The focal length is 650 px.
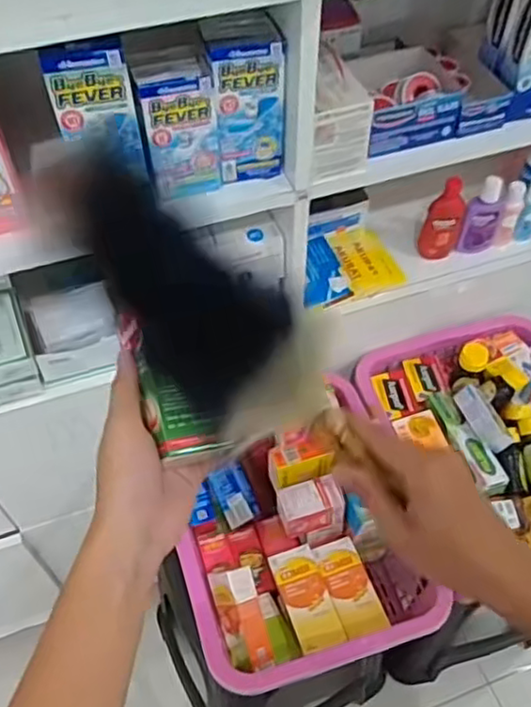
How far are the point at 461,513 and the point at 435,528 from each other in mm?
18

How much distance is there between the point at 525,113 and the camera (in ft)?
2.710

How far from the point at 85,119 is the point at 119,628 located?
0.492m

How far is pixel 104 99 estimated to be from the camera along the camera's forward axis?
2.113 feet

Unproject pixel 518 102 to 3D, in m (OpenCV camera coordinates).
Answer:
(0.302, -0.295, 0.812)

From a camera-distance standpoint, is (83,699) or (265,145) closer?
(83,699)

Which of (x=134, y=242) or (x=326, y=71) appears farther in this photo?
(x=326, y=71)

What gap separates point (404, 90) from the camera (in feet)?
2.678

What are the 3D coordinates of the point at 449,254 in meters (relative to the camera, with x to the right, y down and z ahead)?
(0.279, -0.146, 1.007)

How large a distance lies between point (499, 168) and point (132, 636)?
3.131ft

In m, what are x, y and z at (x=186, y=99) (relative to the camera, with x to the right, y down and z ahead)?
(-0.076, -0.245, 0.673)

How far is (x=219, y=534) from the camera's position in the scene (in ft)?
2.951

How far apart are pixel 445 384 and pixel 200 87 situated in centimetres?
56.2

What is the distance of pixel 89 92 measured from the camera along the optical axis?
24.99 inches

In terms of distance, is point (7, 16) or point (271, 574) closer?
point (7, 16)

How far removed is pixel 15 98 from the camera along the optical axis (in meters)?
0.731

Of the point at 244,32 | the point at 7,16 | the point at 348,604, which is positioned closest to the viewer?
the point at 7,16

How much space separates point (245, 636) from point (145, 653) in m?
0.523

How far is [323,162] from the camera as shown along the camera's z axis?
0.754m

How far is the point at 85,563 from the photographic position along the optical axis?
343mm

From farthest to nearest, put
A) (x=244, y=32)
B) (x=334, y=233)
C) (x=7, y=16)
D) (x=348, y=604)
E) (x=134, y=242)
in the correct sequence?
(x=334, y=233) > (x=348, y=604) > (x=244, y=32) > (x=7, y=16) > (x=134, y=242)

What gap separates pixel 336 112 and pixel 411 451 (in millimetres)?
456

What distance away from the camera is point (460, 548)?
1.207 ft
